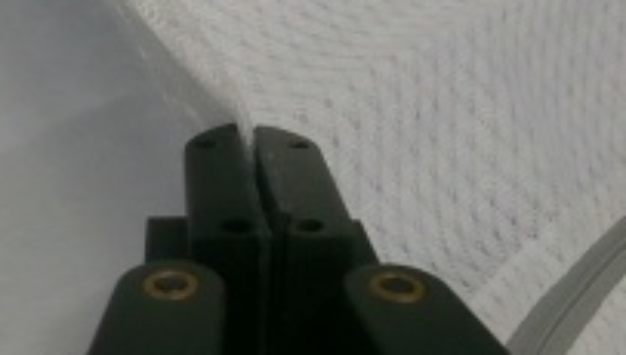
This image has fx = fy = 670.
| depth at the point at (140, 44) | 4.8 inches |
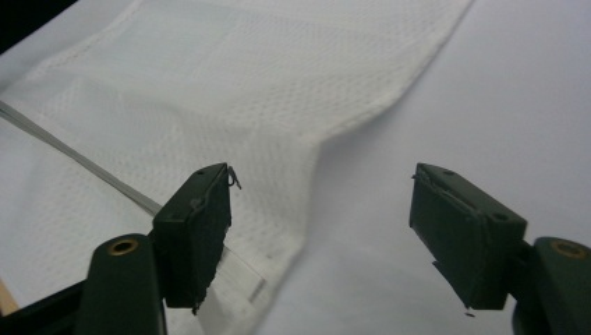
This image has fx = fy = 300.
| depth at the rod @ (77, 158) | 10.0 inches |
